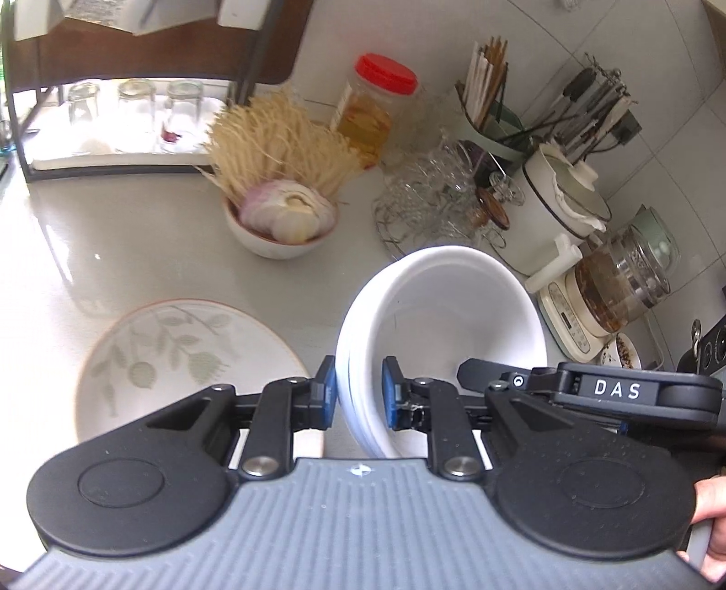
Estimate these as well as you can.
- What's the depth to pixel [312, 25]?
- That's 36.0 cm.
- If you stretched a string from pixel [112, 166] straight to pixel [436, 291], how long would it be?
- ~39.3 cm
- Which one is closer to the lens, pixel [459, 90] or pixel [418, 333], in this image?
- Pixel [418, 333] is closer.
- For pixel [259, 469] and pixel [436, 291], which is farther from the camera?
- The more distant is pixel [436, 291].
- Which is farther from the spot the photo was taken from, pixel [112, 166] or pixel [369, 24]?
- The farther one is pixel [369, 24].
